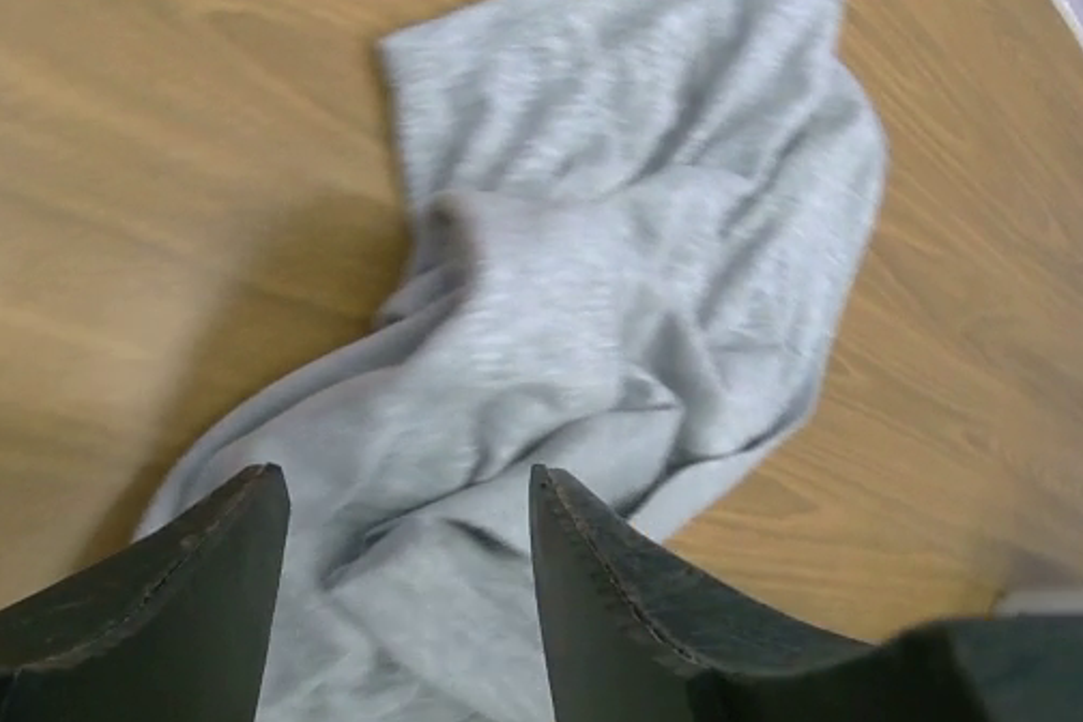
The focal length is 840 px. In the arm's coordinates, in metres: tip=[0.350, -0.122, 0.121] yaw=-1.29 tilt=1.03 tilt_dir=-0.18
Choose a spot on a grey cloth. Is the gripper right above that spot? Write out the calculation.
Grey cloth: pixel (641, 145)
Where the gripper would land: (203, 450)
Error right in the image ~ 0.160 m
Error up in the image ~ 0.105 m
Image right, in the arm's axes = (cos(yaw), sin(yaw)) = (cos(-1.29), sin(-1.29)) = (0.277, -0.961)
Image up, in the arm's axes = (-sin(yaw), cos(yaw)) = (0.961, 0.277)
Move = error right * image right + error up * image up = 0.160 * (0.277, -0.961) + 0.105 * (0.961, 0.277) = (0.145, -0.125) m
New position = tip + move = (0.350, -0.122) + (0.145, -0.125) = (0.495, -0.247) m
Distance to move = sqrt(0.145**2 + (-0.125)**2) = 0.191 m
Lined up (within 0.02 m)? 0.191 >= 0.02, so no
